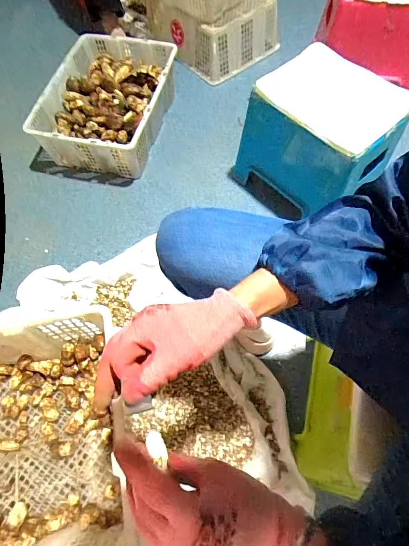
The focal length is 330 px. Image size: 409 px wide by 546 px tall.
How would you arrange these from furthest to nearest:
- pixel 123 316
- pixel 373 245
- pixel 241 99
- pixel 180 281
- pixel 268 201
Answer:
pixel 241 99
pixel 268 201
pixel 123 316
pixel 180 281
pixel 373 245

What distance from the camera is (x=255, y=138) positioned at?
881mm

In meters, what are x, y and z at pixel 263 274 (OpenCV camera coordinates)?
(0.059, 0.002, 0.325)

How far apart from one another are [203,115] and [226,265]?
0.90 m

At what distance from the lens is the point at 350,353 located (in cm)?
39.5

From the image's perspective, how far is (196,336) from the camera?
0.28 meters

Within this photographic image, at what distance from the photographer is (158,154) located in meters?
1.06

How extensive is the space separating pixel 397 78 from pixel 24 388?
137.2 cm

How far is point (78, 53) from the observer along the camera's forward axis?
1.09 metres

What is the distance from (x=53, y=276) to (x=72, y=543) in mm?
609

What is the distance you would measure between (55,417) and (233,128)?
963 mm

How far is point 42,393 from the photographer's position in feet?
2.00

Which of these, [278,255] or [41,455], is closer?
[278,255]

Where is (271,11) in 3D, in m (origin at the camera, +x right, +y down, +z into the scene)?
(0.281, -1.095, 1.363)

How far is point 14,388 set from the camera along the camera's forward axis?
2.016ft

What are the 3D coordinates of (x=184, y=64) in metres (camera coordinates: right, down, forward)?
(-0.072, -0.738, 1.152)

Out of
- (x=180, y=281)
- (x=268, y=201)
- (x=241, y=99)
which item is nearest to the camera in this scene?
(x=180, y=281)

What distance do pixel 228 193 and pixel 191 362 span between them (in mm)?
786

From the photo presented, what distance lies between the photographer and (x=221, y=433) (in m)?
0.72

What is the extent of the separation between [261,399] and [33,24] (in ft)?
4.73

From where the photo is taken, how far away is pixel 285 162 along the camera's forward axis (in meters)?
0.87

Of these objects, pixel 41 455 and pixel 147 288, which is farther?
pixel 147 288
